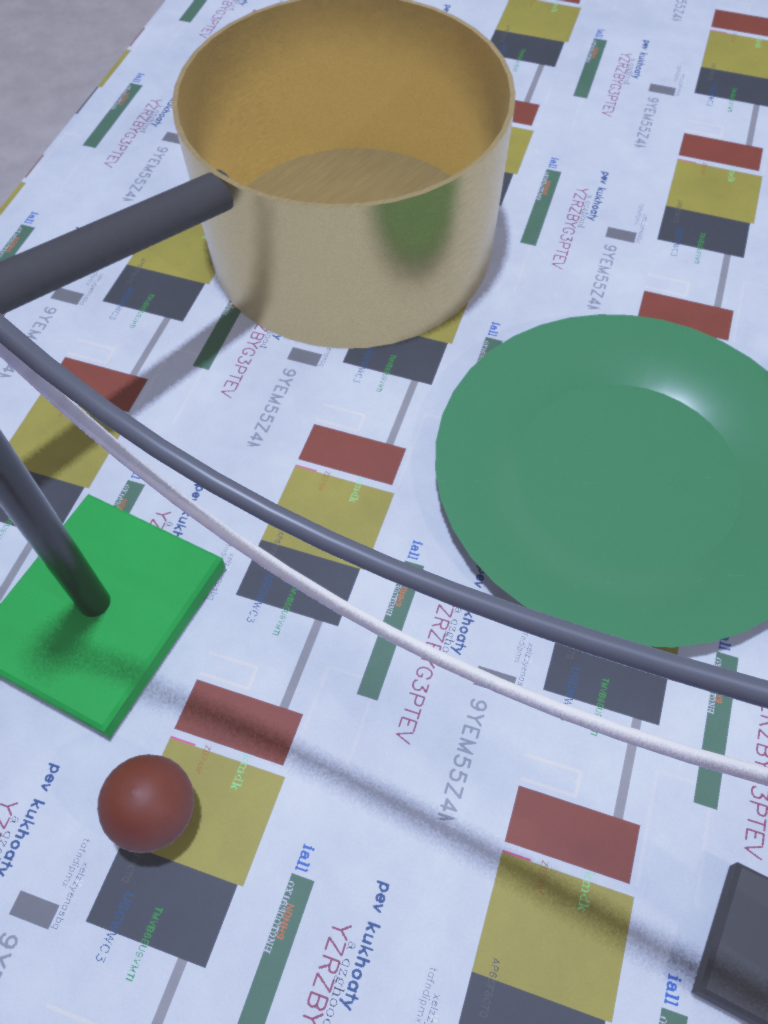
**Camera-to-pot at (324,141) range (millimetres)? A rough figure will do. Number only.**
652

**How far is point (442,366) from me, looking through this camera (millimetres)? A rough figure will do. Number only.**
559

**delta depth point (98,13) vs the ball at (145,803) (millimetres)? A rough figure will do. Number only.**
1975

**Quick sanity check: point (652,827) more than 920 millimeters out from the camera?**
no

**Next, the distance between the ball at (145,803) and the pot at (324,141). I need it in millimetres. A rough figure will do. Number only.**
485

